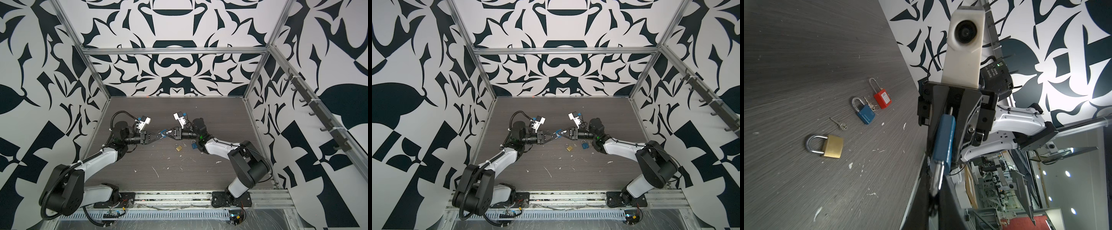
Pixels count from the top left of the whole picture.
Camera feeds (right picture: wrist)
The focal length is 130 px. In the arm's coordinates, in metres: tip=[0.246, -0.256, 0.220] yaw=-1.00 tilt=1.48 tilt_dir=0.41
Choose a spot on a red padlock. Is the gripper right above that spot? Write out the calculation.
Red padlock: at (882, 99)
Spot straight below the gripper: (776, 227)
Offset right in the picture ≈ 0.027 m
Offset up in the picture ≈ 0.272 m
Picture right, in the arm's axes = (cos(yaw), sin(yaw)) = (cos(-1.00), sin(-1.00)) = (0.540, -0.841)
Picture up, in the arm's axes = (-sin(yaw), cos(yaw)) = (0.841, 0.540)
Move = offset right × picture right + offset up × picture up = 0.027 × (0.540, -0.841) + 0.272 × (0.841, 0.540) = (0.243, 0.124) m
New position = tip + move = (0.246, -0.256) + (0.243, 0.124) = (0.489, -0.132) m
Distance to move = √(0.243² + 0.124²) = 0.273 m
Lined up (within 0.02 m)? 0.273 ≥ 0.02, so no
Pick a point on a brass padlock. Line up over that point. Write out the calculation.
Brass padlock: at (833, 146)
Spot straight below the gripper: (776, 227)
Offset right in the picture ≈ -0.006 m, after correcting for the viewing angle (in raw pixels, the point is right of the landing spot)
Offset up in the picture ≈ 0.099 m
Picture right, in the arm's axes = (cos(yaw), sin(yaw)) = (cos(-1.00), sin(-1.00)) = (0.540, -0.841)
Picture up, in the arm's axes = (-sin(yaw), cos(yaw)) = (0.841, 0.540)
Move = offset right × picture right + offset up × picture up = -0.006 × (0.540, -0.841) + 0.099 × (0.841, 0.540) = (0.080, 0.059) m
New position = tip + move = (0.246, -0.256) + (0.080, 0.059) = (0.326, -0.197) m
Distance to move = √(0.080² + 0.059²) = 0.099 m
Lined up already (within 0.02 m)? 0.099 ≥ 0.02, so no
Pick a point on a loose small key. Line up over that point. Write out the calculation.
Loose small key: at (839, 123)
Spot straight below the gripper: (776, 227)
Offset right in the picture ≈ -0.017 m, after correcting for the viewing angle (in raw pixels, the point is right of the landing spot)
Offset up in the picture ≈ 0.146 m
Picture right, in the arm's axes = (cos(yaw), sin(yaw)) = (cos(-1.00), sin(-1.00)) = (0.540, -0.841)
Picture up, in the arm's axes = (-sin(yaw), cos(yaw)) = (0.841, 0.540)
Move = offset right × picture right + offset up × picture up = -0.017 × (0.540, -0.841) + 0.146 × (0.841, 0.540) = (0.114, 0.093) m
New position = tip + move = (0.246, -0.256) + (0.114, 0.093) = (0.360, -0.163) m
Distance to move = √(0.114² + 0.093²) = 0.147 m
Lined up already (within 0.02 m)? 0.147 ≥ 0.02, so no
